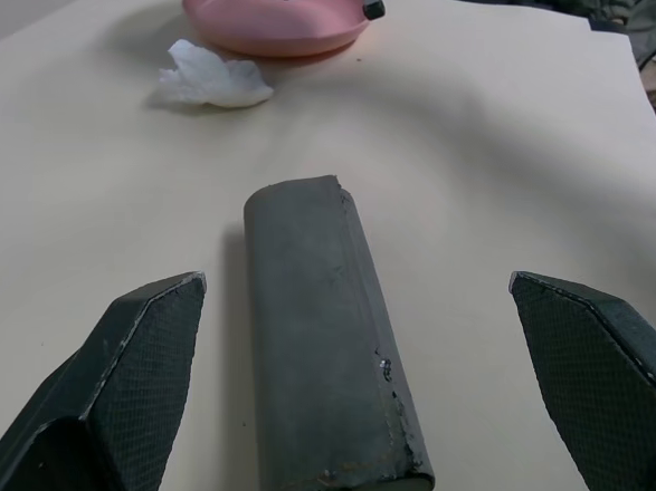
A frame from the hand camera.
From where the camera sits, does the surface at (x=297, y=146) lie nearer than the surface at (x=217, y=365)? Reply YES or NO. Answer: NO.
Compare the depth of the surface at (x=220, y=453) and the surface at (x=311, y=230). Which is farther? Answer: The surface at (x=311, y=230) sits farther back.
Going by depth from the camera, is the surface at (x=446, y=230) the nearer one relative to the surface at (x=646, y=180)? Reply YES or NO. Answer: YES.
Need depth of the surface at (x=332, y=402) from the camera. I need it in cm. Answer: Looks like 15.5 cm.
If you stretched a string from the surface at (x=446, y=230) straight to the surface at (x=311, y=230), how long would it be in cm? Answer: I'd say 9.6 cm.
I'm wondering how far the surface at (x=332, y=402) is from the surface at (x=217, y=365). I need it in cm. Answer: They're about 7.3 cm apart.
